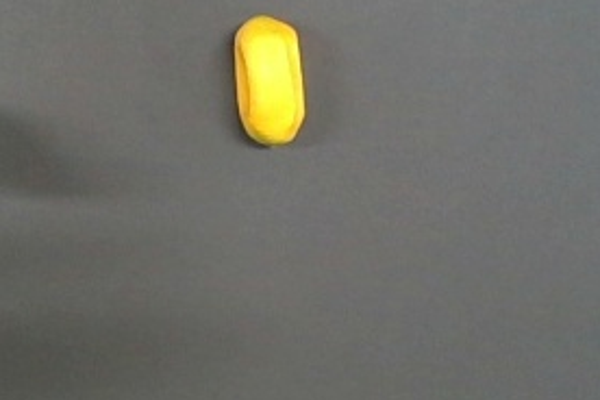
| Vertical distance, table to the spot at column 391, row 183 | 0 cm. |
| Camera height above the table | 57 cm. |
